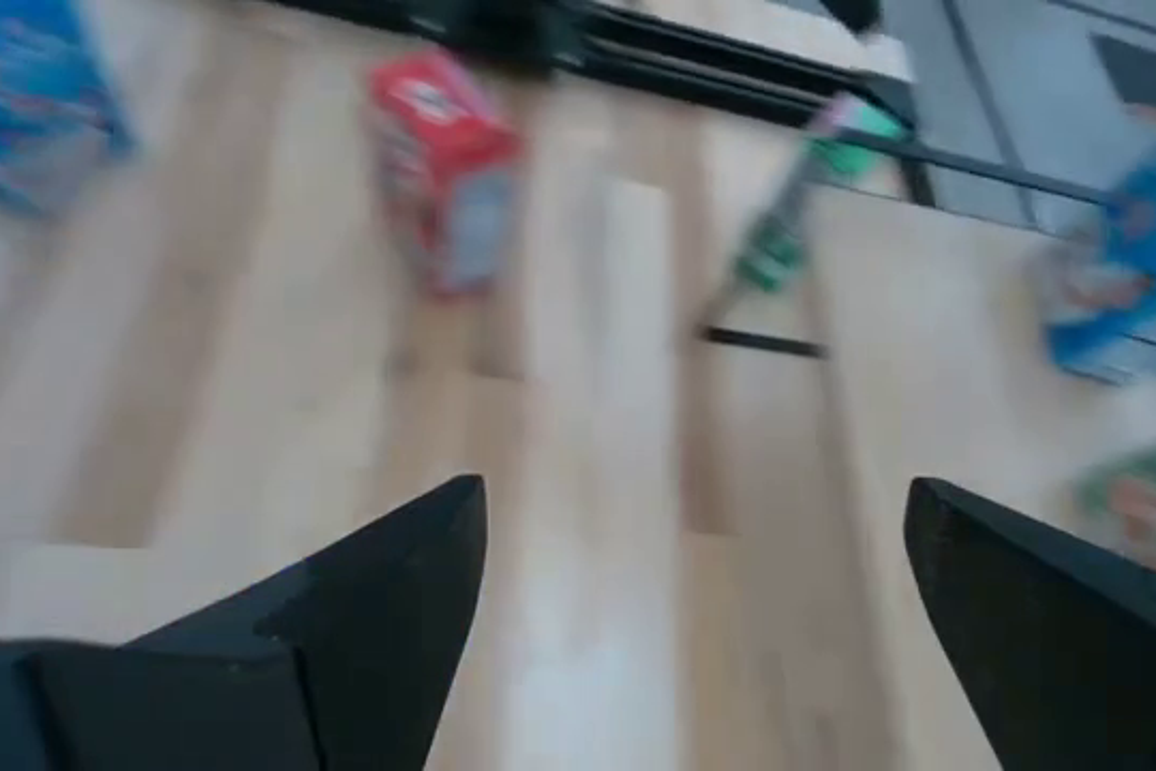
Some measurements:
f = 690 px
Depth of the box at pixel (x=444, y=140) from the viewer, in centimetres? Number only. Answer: 33.3
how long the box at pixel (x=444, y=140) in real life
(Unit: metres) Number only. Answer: 0.136
